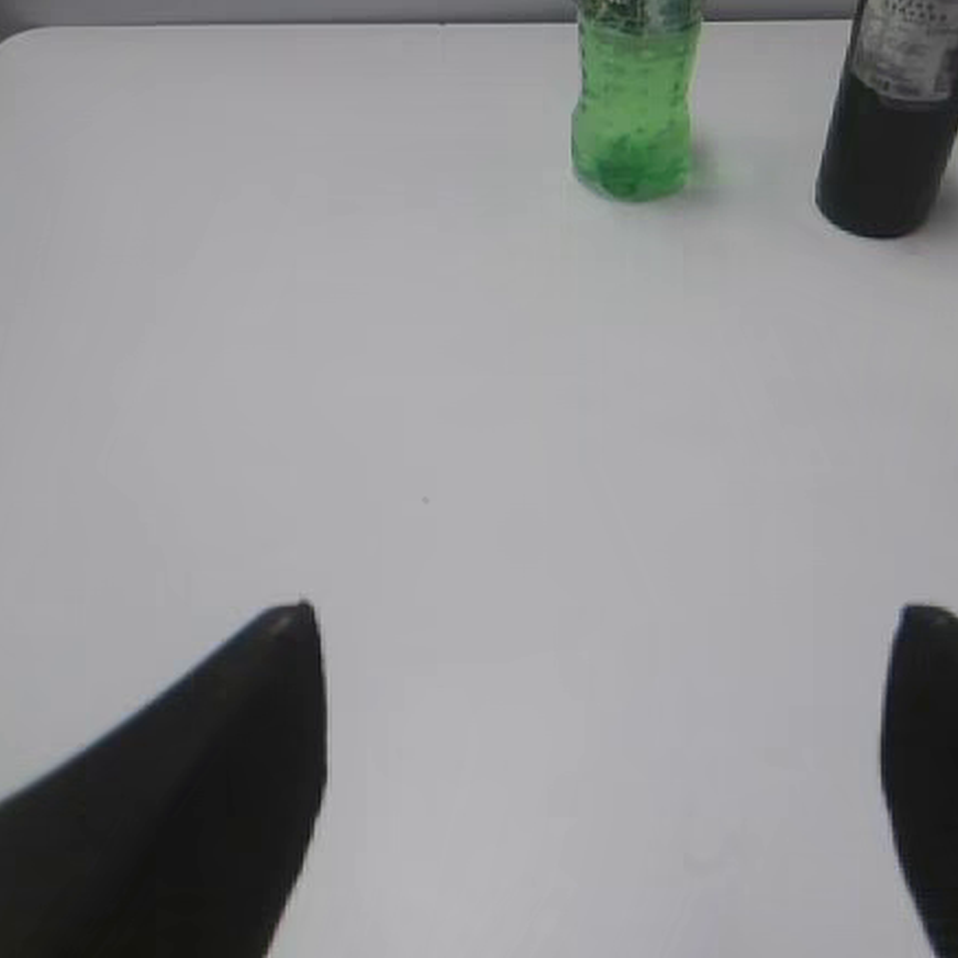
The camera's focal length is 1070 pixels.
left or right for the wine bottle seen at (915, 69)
right
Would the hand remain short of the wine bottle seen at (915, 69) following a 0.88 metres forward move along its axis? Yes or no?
no
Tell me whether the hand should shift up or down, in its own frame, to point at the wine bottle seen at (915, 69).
up
